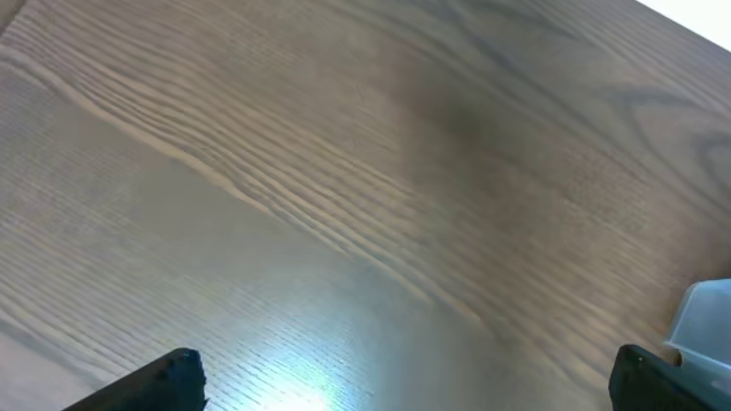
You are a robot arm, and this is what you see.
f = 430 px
| tool tip to the container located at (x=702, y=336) | 38.1 cm |
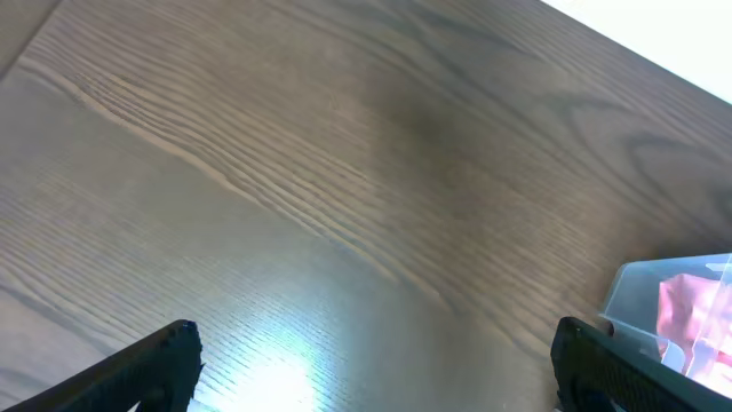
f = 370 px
| tool tip to the pink garment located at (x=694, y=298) | 36.7 cm |
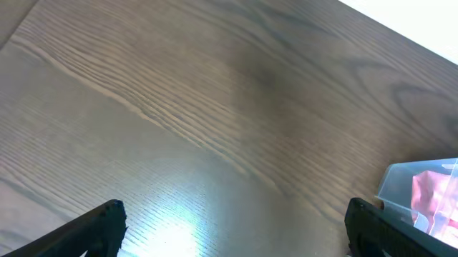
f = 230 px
| tool tip to the pink garment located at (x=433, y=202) | 36.0 cm |
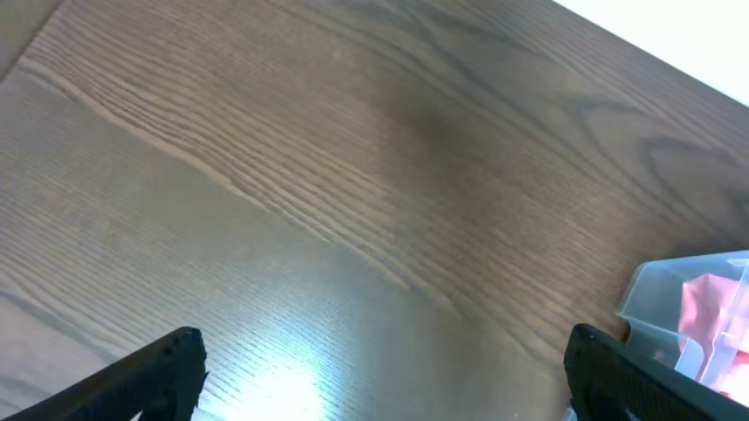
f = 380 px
| tool tip to the pink garment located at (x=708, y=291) | 37.0 cm |
